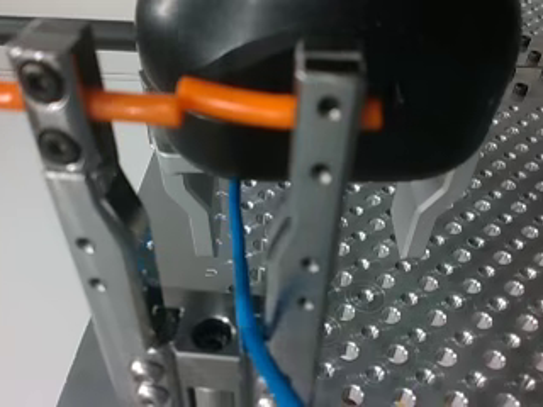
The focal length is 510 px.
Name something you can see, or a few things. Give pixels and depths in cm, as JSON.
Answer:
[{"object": "metal block", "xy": [204, 334], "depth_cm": 8.0}]

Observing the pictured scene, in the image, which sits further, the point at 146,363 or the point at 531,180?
the point at 531,180

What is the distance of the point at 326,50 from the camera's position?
48 mm

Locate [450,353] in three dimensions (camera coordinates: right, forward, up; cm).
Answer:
(7.5, 21.6, -6.3)

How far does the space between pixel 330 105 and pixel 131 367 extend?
0.170 ft

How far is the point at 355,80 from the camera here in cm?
4.6

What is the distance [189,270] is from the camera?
0.812ft

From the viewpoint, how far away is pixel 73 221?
59 mm

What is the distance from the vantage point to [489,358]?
21.4 cm

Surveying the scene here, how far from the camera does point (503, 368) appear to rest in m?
0.21

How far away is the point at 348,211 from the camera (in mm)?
283

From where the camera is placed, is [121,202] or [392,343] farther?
[392,343]

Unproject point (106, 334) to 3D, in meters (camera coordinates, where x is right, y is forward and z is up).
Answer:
(-0.024, 0.074, -0.019)

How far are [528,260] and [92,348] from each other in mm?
210

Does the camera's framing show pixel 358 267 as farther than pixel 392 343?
Yes

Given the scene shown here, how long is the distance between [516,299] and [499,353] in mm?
34

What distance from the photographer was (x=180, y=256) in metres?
0.25

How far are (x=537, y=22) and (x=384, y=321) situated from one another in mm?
399
